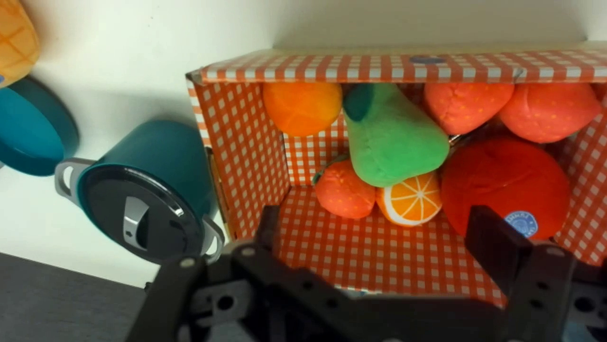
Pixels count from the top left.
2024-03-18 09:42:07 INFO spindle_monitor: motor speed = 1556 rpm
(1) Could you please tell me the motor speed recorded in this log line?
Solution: 1556 rpm
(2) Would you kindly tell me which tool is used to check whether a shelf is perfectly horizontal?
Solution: A spirit level
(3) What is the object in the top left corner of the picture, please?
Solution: Part of a yellow-orange object with a line pattern
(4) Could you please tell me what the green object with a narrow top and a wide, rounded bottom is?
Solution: It is a soft toy pear.
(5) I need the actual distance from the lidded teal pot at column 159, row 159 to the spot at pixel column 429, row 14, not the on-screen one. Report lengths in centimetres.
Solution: 22.7 centimetres.
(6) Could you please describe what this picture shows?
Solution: A robot gripper is held over an open checkered box of soft toy fruit, with teal toy-like cookware on a white surface beside it.
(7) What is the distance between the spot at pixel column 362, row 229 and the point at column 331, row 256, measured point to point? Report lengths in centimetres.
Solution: 3.6 centimetres.
